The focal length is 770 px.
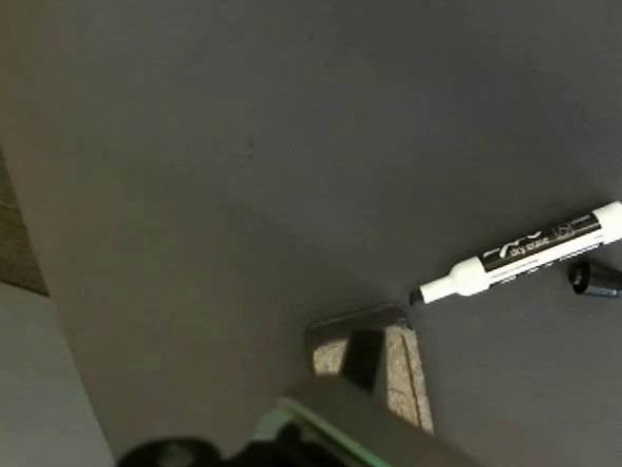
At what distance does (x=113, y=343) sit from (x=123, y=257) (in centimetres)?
4.7

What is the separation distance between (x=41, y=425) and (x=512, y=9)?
66.5 cm

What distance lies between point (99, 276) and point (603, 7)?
267mm

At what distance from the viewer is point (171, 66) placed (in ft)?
1.12

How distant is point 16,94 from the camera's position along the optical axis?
350 millimetres

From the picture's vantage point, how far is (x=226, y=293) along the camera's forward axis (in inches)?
14.84

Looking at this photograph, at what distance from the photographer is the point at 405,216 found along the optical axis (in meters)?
0.37

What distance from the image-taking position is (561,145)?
36.6cm

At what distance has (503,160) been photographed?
0.36m

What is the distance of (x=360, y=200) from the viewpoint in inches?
14.35

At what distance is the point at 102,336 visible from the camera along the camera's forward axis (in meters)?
0.39

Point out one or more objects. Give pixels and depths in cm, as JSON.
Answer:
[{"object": "uncapped white marker", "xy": [525, 258], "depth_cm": 37.4}, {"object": "dark grey chair", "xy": [447, 77], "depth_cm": 35.1}]

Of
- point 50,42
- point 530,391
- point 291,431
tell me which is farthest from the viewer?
point 530,391

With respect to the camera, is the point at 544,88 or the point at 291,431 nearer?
the point at 291,431

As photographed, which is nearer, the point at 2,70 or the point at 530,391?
the point at 2,70

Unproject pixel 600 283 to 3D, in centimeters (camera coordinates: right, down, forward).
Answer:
(15.0, 2.6, 38.4)

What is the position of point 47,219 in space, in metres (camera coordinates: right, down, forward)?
(-0.115, -0.006, 0.371)

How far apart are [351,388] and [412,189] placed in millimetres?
250
